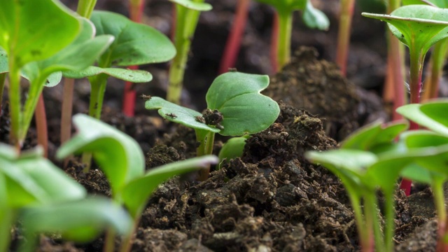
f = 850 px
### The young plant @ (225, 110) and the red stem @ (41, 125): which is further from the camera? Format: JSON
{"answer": "red stem"}

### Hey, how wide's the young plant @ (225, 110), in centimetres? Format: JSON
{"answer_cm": 2.6}

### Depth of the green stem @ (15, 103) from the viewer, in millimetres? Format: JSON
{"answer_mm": 150}

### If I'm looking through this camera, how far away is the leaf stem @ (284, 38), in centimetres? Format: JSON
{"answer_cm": 25.4}

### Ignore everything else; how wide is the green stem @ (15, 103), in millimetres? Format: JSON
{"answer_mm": 2}

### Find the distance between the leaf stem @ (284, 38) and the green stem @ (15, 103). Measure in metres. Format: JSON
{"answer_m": 0.119}

